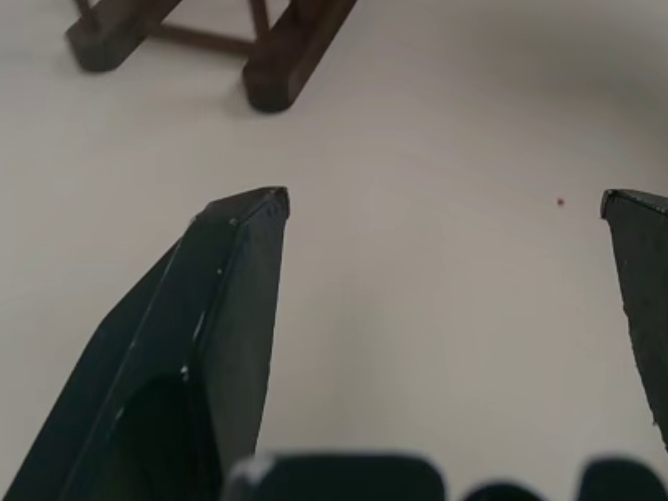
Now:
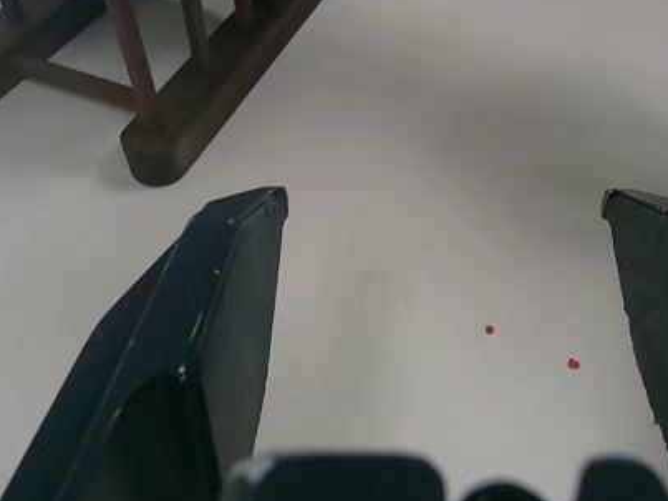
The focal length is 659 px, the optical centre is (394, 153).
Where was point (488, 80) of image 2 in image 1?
[535, 18]
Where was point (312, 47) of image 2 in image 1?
[380, 1]
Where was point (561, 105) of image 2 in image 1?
[600, 34]
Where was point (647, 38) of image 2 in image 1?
out of view
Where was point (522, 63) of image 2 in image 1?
[564, 3]
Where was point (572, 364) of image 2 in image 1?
hidden
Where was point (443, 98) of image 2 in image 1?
[499, 34]
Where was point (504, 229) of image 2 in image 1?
[564, 130]
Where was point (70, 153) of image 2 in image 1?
[193, 94]
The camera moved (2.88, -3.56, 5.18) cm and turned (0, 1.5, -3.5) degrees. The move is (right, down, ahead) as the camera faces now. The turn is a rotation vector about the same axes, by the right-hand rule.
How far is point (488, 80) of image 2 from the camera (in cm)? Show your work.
Match in image 1: (535, 18)
Lens distortion: small
Corrected for the turn = (535, 18) rotated by (0, -1.5, 3.5) degrees = (525, 27)
Parallax in y = 27 - 80 = -53 px
Pixels from centre = 27 - 153 = -126 px
Depth = (focal length * move down - pixels from centre * move ahead) / parallax = (659 * (-3.56) - (-126) * 5.18) / (-53) = (-2346.04 - (-652.68)) / (-53) = -1693.36 / (-53) = 32.0 cm
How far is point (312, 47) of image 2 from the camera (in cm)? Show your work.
Match in image 1: (380, 1)
Lens distortion: small
Corrected for the turn = (380, 1) rotated by (0, -1.5, 3.5) degrees = (372, 0)
Parallax in x = 372 - 312 = 60 px
Pixels from centre = 372 - 394 = -22 px
Depth = (focal length * move right - pixels from centre * move ahead) / parallax = (659 * 2.88 - (-22) * 5.18) / 60 = (1897.92 - (-113.96)) / 60 = 2011.88 / 60 = 33.5 cm
